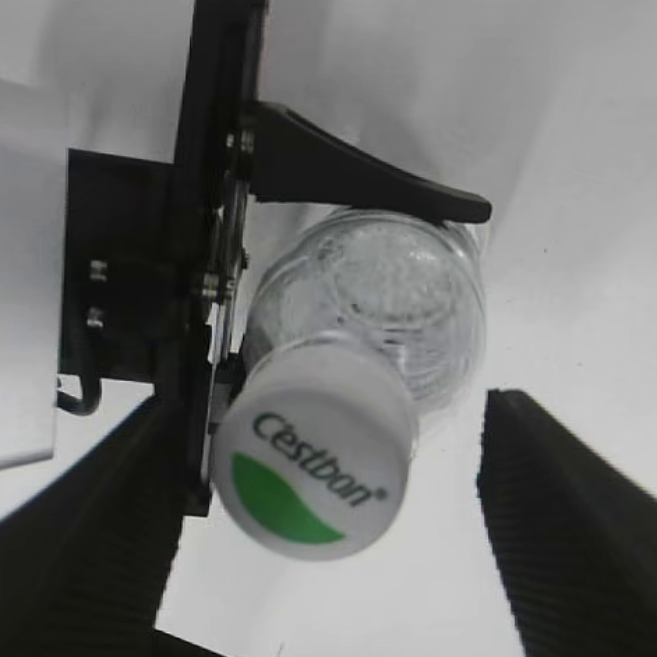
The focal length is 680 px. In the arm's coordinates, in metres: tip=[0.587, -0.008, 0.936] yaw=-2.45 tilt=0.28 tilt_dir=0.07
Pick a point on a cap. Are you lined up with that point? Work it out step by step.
Cap: pixel (313, 470)
Where the gripper would land: (334, 444)
Error right in the picture ≈ 0.002 m
Error up in the picture ≈ 0.007 m, ignoring height (the point only appears below the landing spot because of the viewpoint)
Picture right, in the arm's axes = (cos(yaw), sin(yaw)) = (cos(-2.45), sin(-2.45)) = (-0.770, -0.638)
Picture up, in the arm's axes = (-sin(yaw), cos(yaw)) = (0.638, -0.770)
Move = error right * picture right + error up * picture up = 0.002 * (-0.770, -0.638) + 0.007 * (0.638, -0.770) = (0.003, -0.007) m
New position = tip + move = (0.587, -0.008) + (0.003, -0.007) = (0.590, -0.015) m
Length of the move = sqrt(0.003^2 + (-0.007)^2) = 0.008 m
Lined up (within 0.02 m)? 0.008 < 0.02, so yes
